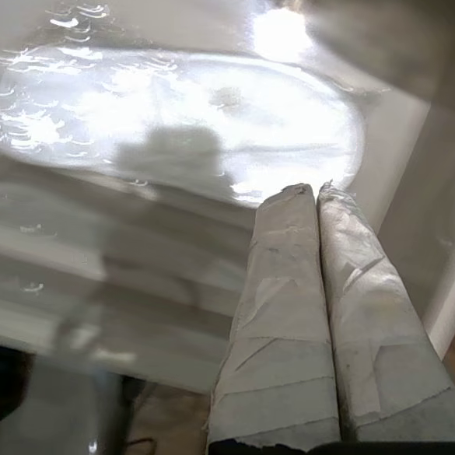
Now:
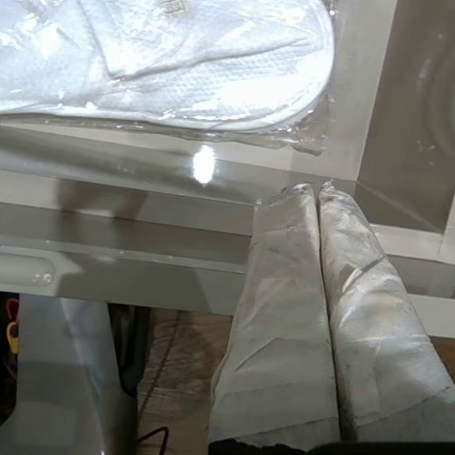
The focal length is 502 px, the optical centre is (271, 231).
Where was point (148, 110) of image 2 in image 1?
[191, 184]
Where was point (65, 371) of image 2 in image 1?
[73, 377]
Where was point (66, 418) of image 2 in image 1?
[65, 420]
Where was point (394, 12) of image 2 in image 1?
[420, 126]
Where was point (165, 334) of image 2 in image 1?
hidden
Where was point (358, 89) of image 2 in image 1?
[377, 187]
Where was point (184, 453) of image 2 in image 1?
out of view
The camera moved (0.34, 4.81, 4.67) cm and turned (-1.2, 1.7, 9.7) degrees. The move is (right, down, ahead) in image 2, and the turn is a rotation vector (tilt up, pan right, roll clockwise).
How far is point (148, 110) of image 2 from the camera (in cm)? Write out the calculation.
In image 1: (191, 184)
Lens distortion: small
Without the rotation = (191, 184) rotated by (1.2, -1.7, -9.7) degrees = (168, 189)
Shift in y = 189 - 110 = 79 px
Pixels from centre = 189 - 231 = -42 px
Depth = (focal length * move down - pixels from centre * move ahead) / shift = (502 * 4.81 - (-42) * 4.67) / 79 = (2414.62 - (-196.14)) / 79 = 2610.76 / 79 = 33.0 cm
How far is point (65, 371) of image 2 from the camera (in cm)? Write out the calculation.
In image 1: (73, 377)
Lens distortion: small
Without the rotation = (73, 377) rotated by (1.2, -1.7, -9.7) degrees = (84, 400)
Shift in y = 400 - 371 = 29 px
Pixels from centre = 400 - 231 = 169 px
Depth = (focal length * move down - pixels from centre * move ahead) / shift = (502 * 4.81 - 169 * 4.67) / 29 = (2414.62 - 789.23) / 29 = 1625.39 / 29 = 56.0 cm
